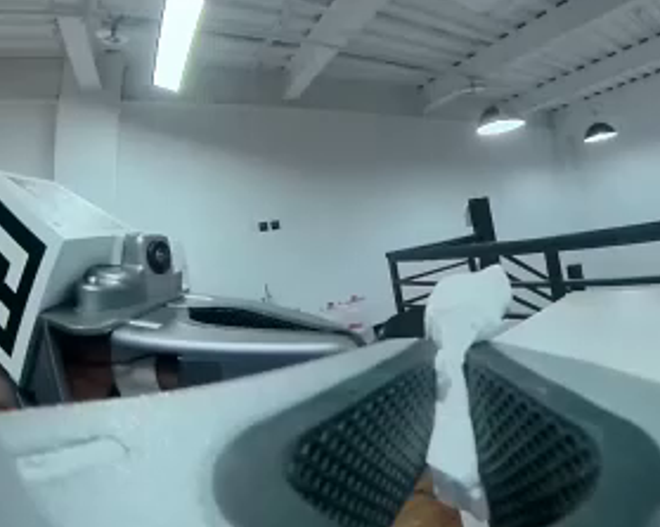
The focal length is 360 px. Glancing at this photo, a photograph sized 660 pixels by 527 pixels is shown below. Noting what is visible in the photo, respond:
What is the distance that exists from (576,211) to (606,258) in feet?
3.942

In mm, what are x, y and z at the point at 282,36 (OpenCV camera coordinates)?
(-521, -1903, 2787)

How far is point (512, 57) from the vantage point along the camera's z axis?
293.9 centimetres

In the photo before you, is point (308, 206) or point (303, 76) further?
point (308, 206)

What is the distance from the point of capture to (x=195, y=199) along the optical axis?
3431 millimetres

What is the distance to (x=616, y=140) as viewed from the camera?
4618 mm

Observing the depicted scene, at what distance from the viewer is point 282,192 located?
3.750 m

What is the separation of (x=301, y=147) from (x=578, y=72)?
13.542 ft

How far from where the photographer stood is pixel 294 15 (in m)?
2.601

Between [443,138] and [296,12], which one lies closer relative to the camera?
[296,12]

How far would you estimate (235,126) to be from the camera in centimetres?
352.3

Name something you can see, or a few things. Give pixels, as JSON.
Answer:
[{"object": "tissue", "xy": [460, 329]}]

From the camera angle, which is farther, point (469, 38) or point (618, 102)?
point (618, 102)

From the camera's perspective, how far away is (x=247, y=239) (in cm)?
363.4

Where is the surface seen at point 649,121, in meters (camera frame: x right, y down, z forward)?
(5.207, -2.137, 4.007)

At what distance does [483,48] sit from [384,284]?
2.993 m

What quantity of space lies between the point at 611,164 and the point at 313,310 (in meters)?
5.532

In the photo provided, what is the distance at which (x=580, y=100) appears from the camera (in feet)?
16.450
